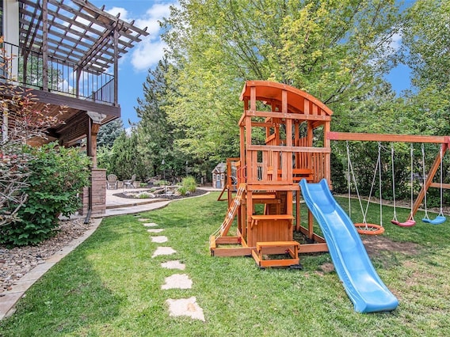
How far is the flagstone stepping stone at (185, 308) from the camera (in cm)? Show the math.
Opposite edges: (168, 310), (203, 310)
Actual size: about 35.2 cm
Size in the image = 203 - 168 = 35 px
Focal length: about 270 px
Distance from the camera = focal length * actual size / size in the image = 270 * 35.2 / 35 = 271.5 cm
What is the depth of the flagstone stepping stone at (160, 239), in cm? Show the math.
Opposite edges: (151, 239), (167, 239)
Actual size: about 32.6 cm
Size in the image = 167 - 151 = 16 px
Distance from the camera = focal length * actual size / size in the image = 270 * 32.6 / 16 = 550.1 cm
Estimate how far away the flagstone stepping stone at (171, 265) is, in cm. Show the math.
Opposite edges: (160, 263), (185, 265)
Actual size: about 35.7 cm
Size in the image = sqrt((185 - 160)^2 + (265 - 263)^2) = 25 px
Distance from the camera = focal length * actual size / size in the image = 270 * 35.7 / 25 = 385.6 cm
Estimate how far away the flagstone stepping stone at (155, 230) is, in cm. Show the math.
Opposite edges: (147, 230), (163, 230)
Actual size: about 37.2 cm
Size in the image = 163 - 147 = 16 px
Distance from the camera = focal length * actual size / size in the image = 270 * 37.2 / 16 = 627.8 cm
